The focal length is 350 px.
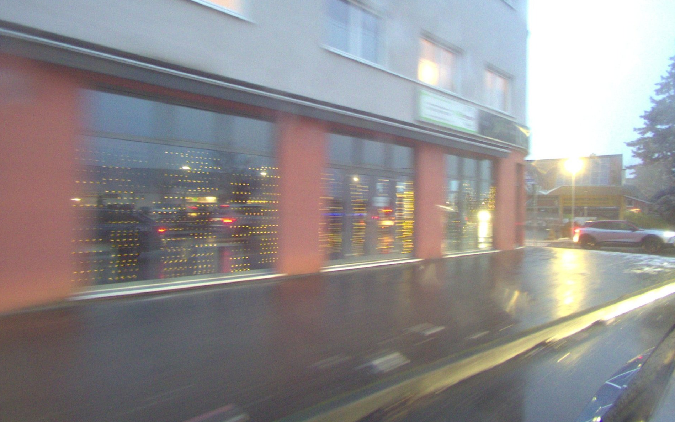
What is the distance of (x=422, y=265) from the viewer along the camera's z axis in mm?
8916

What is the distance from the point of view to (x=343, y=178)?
300 inches

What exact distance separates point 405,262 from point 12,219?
22.8ft

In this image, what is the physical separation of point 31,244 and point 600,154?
63165 millimetres

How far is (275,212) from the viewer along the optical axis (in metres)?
6.55

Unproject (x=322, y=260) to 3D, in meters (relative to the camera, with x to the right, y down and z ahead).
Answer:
(-0.31, 0.96, 7.03)

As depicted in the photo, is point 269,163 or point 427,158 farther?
point 427,158

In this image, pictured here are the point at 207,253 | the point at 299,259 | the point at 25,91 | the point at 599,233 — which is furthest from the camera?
the point at 599,233

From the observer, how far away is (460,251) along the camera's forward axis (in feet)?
33.4

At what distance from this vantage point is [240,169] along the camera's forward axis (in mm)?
11608

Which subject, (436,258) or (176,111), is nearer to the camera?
(176,111)

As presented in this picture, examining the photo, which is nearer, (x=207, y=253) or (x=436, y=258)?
(x=207, y=253)

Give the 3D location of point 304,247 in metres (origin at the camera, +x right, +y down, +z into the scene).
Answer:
(-0.63, 0.67, 6.79)

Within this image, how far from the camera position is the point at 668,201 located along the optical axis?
83.2 feet

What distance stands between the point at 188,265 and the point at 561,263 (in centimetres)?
865

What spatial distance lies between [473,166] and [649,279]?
4824mm

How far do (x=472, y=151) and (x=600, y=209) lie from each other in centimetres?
4084

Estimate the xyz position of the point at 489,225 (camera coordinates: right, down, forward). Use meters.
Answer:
(5.05, 0.44, 11.76)

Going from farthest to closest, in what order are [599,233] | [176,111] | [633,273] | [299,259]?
1. [599,233]
2. [633,273]
3. [299,259]
4. [176,111]

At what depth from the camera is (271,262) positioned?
6.76 m

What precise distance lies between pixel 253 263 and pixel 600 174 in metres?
56.7

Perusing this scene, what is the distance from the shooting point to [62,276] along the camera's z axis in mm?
4502

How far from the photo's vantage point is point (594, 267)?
849 cm
